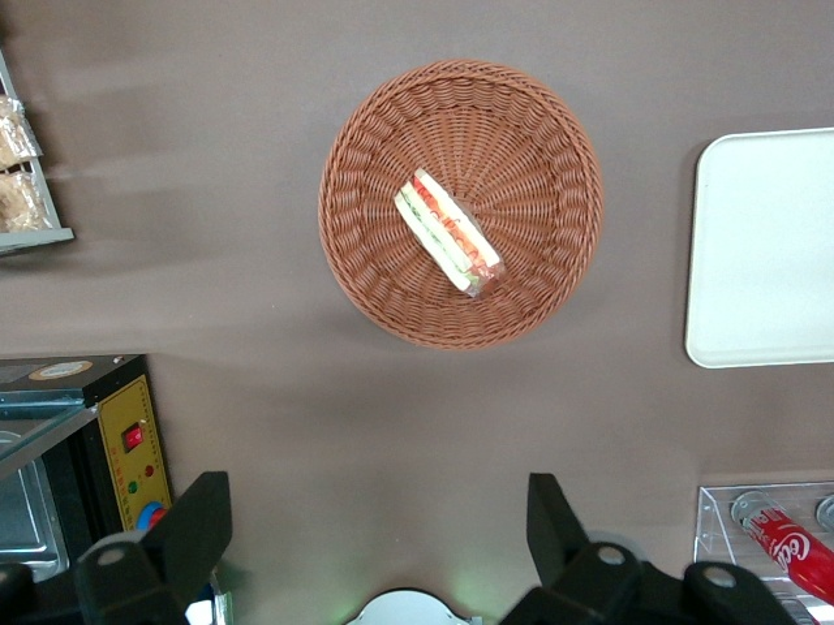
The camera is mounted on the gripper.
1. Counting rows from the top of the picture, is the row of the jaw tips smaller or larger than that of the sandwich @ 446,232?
larger
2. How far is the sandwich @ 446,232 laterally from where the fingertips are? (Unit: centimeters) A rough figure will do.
right by 4 cm
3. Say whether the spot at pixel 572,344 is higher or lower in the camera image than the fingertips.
higher
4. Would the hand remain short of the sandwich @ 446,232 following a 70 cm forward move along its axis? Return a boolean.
false
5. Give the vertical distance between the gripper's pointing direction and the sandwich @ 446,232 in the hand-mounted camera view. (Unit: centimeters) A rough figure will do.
up by 8 cm
